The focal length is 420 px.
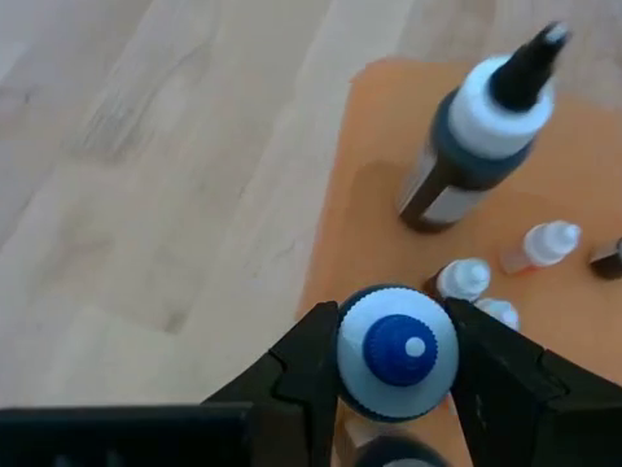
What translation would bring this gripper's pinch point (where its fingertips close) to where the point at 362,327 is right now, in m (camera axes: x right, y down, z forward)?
(-0.009, -0.001, -0.021)

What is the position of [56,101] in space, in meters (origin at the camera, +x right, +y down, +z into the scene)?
(-0.132, -0.068, 0.230)

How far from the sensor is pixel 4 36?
0.788 feet

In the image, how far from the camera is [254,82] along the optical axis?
23.3cm

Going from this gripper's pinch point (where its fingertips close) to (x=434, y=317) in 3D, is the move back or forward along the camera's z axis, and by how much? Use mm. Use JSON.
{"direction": "back", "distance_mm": 21}

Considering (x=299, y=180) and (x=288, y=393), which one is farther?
(x=299, y=180)

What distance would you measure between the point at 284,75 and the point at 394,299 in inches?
7.03

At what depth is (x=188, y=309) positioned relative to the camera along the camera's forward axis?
0.200 m

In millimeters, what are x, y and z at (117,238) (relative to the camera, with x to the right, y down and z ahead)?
(-92, 2, 209)

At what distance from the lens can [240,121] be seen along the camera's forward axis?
22.6 cm

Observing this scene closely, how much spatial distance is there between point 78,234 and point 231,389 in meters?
0.178

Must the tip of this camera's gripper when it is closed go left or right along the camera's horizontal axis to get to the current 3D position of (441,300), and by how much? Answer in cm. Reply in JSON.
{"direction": "right", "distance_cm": 3.8}

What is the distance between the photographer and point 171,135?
0.224 m

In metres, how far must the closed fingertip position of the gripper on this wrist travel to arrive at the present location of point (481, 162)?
0.061

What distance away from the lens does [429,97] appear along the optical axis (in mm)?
230

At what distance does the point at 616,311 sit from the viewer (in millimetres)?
196

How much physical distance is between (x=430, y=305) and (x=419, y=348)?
0.013 m

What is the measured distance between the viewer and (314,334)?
0.084m

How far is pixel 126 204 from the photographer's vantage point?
0.702ft

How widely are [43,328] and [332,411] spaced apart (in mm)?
168

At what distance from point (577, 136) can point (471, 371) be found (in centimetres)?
20.2

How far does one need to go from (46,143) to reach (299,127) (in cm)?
12.8

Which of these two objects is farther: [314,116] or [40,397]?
[314,116]

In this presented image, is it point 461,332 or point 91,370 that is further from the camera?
point 91,370

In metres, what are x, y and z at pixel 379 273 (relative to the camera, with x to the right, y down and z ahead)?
(0.033, 0.019, 0.203)

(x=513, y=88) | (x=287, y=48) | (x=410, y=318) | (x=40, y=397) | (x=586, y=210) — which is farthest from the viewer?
(x=287, y=48)

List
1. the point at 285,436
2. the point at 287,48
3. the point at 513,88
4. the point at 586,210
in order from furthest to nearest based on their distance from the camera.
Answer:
the point at 287,48 > the point at 586,210 > the point at 513,88 > the point at 285,436
